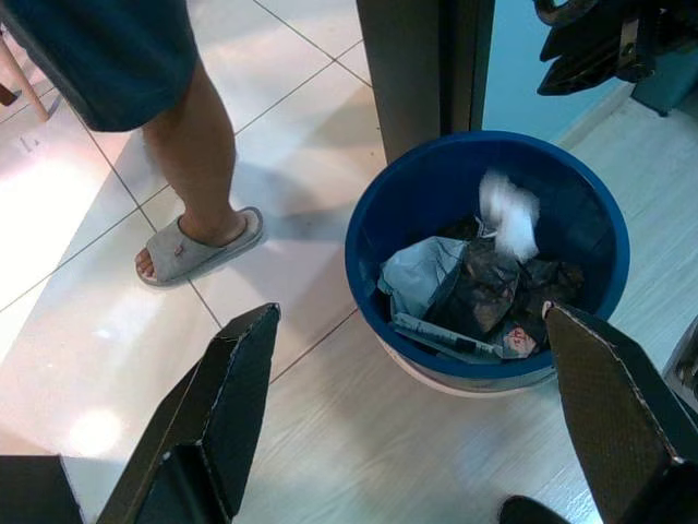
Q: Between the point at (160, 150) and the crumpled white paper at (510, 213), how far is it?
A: approximately 44.7 centimetres
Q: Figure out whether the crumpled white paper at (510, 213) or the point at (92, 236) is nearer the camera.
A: the crumpled white paper at (510, 213)
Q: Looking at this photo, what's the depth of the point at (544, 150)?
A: approximately 50.3 centimetres
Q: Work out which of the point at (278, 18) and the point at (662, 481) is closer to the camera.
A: the point at (662, 481)
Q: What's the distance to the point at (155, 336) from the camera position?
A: approximately 77.6 centimetres
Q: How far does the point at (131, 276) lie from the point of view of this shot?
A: approximately 84.3 centimetres
